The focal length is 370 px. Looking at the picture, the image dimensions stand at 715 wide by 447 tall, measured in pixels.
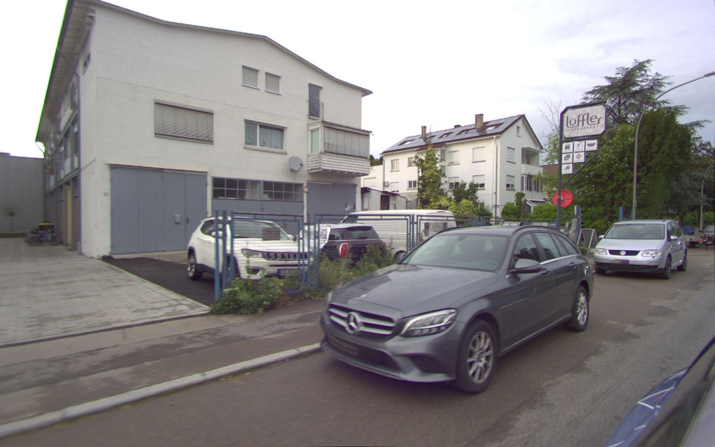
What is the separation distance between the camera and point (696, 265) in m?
12.7

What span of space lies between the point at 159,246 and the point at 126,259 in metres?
2.13

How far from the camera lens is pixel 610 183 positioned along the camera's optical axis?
26441 mm

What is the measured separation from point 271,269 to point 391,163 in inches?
1630

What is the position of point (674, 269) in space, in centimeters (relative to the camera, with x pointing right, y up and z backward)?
(991, -150, -1139)

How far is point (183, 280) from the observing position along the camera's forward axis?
30.0 feet

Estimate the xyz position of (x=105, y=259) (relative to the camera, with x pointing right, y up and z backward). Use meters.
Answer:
(-9.23, -1.44, -13.83)

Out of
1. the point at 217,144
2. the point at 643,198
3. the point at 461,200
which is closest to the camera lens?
the point at 217,144

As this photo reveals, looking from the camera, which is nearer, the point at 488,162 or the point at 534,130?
the point at 488,162

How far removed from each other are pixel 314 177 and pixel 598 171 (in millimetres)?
20785

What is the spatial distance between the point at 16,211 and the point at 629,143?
5693 cm

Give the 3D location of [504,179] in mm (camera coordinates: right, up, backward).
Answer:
(15191, 3794, -36919)

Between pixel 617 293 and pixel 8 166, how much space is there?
175 feet

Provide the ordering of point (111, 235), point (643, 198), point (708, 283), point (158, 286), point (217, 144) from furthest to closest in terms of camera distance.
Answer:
point (643, 198)
point (217, 144)
point (111, 235)
point (708, 283)
point (158, 286)

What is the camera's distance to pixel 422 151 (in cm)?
4185

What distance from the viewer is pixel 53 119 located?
30.1 metres

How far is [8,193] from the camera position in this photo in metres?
39.5

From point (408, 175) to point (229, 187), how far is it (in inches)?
1196

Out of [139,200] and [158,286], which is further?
[139,200]

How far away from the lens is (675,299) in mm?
7090

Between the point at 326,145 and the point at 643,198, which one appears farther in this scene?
the point at 643,198

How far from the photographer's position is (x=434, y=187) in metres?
36.5

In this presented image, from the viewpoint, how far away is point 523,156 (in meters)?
39.8
